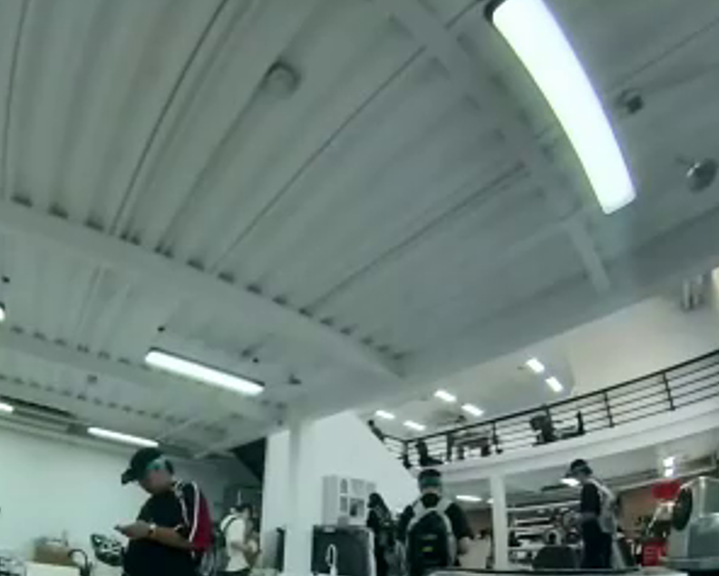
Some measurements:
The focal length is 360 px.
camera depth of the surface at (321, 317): 325.1 cm
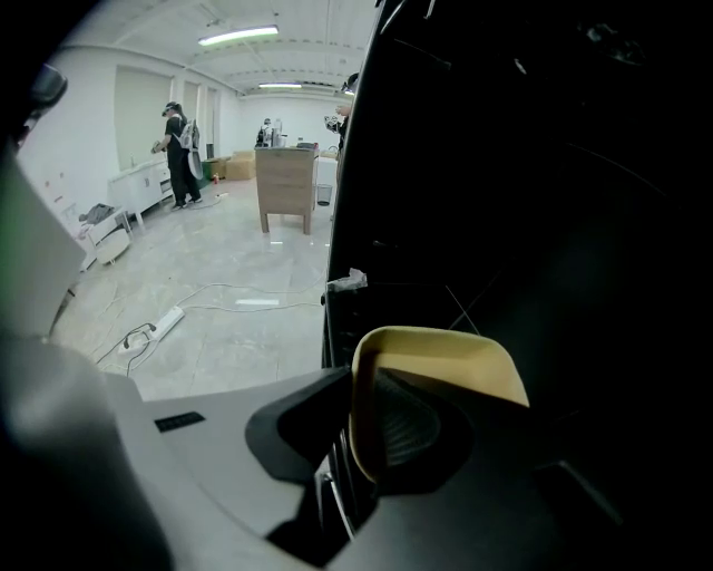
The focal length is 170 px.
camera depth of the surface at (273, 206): 131.9 cm
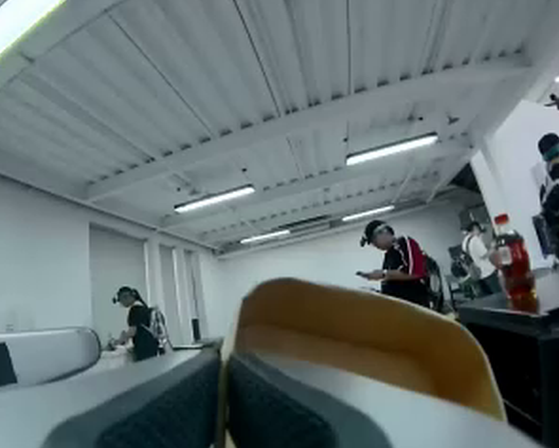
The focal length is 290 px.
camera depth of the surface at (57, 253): 295.3 cm
